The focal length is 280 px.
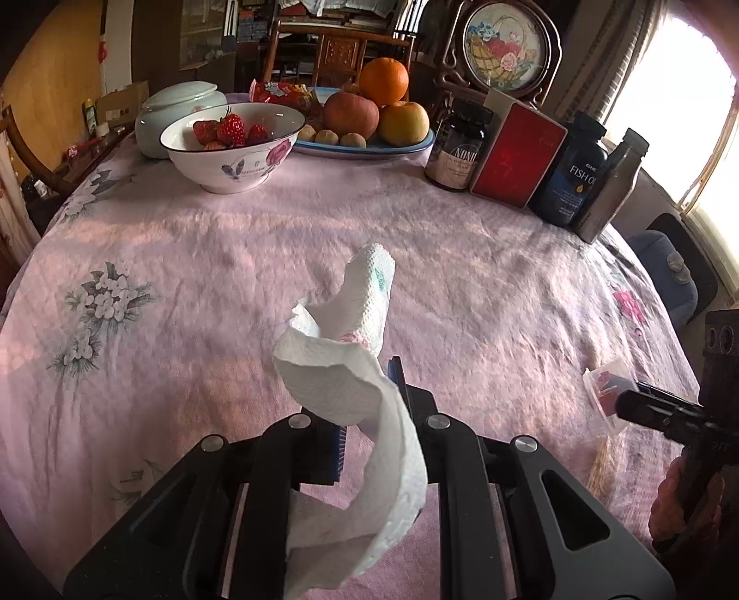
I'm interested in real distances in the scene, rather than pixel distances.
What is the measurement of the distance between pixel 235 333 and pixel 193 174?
0.522ft

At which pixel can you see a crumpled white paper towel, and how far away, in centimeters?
[351,365], 7.5 centimeters

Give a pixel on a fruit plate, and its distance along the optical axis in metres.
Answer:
(365, 139), 0.343 metres

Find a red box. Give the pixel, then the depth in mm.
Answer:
(515, 155), 293 mm

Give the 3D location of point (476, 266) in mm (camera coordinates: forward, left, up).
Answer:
(249, -98, 27)

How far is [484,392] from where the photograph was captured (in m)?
0.173

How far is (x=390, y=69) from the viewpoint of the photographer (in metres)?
0.289

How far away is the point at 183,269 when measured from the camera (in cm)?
18.0

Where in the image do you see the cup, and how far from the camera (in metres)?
(605, 393), 0.185 metres

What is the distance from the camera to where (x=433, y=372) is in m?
0.176

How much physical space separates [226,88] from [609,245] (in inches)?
116.96

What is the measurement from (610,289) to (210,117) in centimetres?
56.1

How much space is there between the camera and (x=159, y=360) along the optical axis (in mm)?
136

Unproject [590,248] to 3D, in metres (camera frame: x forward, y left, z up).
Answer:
(0.361, -0.364, 0.079)

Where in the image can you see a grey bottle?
(610,189)

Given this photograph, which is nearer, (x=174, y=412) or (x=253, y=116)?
(x=174, y=412)

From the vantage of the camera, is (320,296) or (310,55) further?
(310,55)

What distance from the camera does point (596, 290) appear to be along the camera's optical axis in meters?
0.280

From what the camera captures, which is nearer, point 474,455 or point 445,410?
point 474,455

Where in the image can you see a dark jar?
(455, 150)

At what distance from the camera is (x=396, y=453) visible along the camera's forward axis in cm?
5.7

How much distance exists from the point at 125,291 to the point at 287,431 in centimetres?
18.4

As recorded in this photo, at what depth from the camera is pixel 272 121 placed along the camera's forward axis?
0.265 metres
